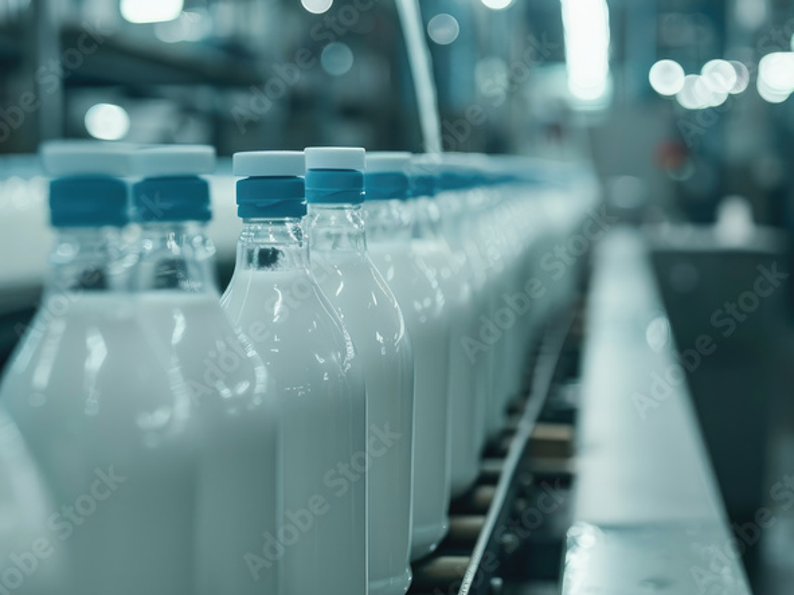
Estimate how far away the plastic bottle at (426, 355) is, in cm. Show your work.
Edges: (385, 152), (439, 545)
Real size ≈ 32.9 cm
Size in the image = √((439 − 385)² + (545 − 152)²) = 397 px
Focal length ≈ 1060 px
Depth = focal length × real size / size in the image = 1060 × 32.9 / 397 = 87.8 cm
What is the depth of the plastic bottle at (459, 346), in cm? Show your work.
Edges: (427, 153), (470, 489)
Real size ≈ 32.0 cm
Size in the image = √((470 − 427)² + (489 − 153)²) = 339 px
Depth = focal length × real size / size in the image = 1060 × 32.0 / 339 = 100.1 cm
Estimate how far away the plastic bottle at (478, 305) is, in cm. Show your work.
Edges: (451, 158), (466, 489)
Real size ≈ 34.6 cm
Size in the image = √((466 − 451)² + (489 − 158)²) = 331 px
Depth = focal length × real size / size in the image = 1060 × 34.6 / 331 = 110.8 cm
